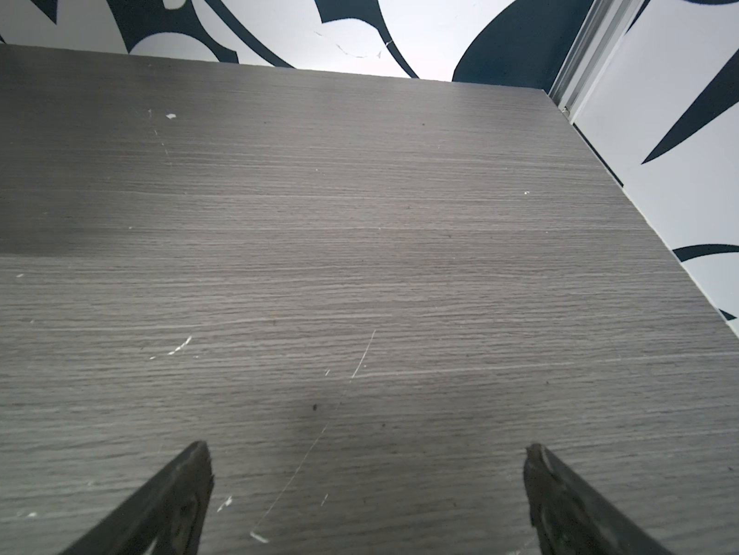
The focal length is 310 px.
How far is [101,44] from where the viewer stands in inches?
14.09

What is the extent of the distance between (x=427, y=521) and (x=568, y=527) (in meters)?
0.075

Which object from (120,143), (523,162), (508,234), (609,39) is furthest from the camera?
(609,39)

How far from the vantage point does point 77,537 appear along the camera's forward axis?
0.118 m

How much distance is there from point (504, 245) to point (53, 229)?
29.5 cm

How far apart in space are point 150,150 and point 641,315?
0.377 meters

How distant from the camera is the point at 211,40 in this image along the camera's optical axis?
359mm

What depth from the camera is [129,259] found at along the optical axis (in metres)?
0.188

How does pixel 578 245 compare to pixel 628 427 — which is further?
pixel 578 245

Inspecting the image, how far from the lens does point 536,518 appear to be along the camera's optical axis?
0.085m

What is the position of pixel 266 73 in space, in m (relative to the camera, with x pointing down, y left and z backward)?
(-0.218, 0.117, -0.363)

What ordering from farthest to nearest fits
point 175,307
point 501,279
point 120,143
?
point 120,143 → point 501,279 → point 175,307

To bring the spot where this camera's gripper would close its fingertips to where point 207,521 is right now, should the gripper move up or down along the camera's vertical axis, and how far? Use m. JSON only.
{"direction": "down", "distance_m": 0.037}

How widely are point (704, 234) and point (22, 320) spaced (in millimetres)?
485

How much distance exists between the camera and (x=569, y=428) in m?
0.153

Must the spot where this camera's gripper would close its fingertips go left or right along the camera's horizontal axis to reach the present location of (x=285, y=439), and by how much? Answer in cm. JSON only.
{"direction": "left", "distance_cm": 4.1}

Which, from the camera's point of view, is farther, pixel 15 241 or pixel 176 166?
pixel 176 166

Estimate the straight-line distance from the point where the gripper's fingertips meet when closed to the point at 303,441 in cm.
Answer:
5.9

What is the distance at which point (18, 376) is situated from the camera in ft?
0.482

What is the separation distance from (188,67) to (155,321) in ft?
1.038

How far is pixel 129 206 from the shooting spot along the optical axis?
0.215m

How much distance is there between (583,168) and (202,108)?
376 millimetres

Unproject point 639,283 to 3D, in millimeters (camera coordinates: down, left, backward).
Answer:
(4, -196, -218)

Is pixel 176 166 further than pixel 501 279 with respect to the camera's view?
Yes

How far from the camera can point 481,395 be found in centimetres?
15.8

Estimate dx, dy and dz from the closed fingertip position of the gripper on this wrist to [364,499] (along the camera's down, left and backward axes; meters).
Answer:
(0.035, 0.006, -0.034)

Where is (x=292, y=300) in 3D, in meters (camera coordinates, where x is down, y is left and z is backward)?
(0.013, 0.044, -0.181)
